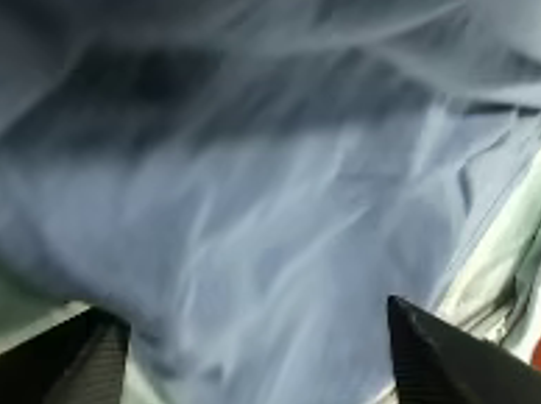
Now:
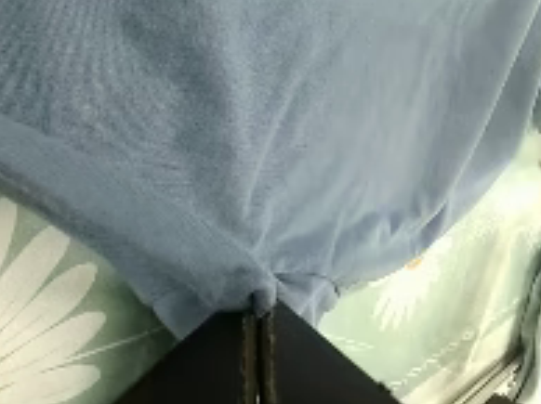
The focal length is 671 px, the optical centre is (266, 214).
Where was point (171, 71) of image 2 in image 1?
out of view
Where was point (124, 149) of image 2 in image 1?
out of view
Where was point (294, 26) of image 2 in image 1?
out of view
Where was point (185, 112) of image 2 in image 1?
out of view
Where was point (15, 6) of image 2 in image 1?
out of view
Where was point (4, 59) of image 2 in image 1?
out of view
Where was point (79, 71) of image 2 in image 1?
out of view
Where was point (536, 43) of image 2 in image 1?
out of view
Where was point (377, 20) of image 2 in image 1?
out of view
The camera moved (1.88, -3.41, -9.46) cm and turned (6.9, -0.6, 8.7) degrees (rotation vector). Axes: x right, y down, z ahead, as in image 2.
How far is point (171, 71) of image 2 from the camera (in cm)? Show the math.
Match in image 1: out of view, so can't triangulate
Depth by eye: about 21.4 cm
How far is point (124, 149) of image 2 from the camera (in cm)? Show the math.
Match in image 1: out of view, so can't triangulate
Depth by eye: about 20.7 cm
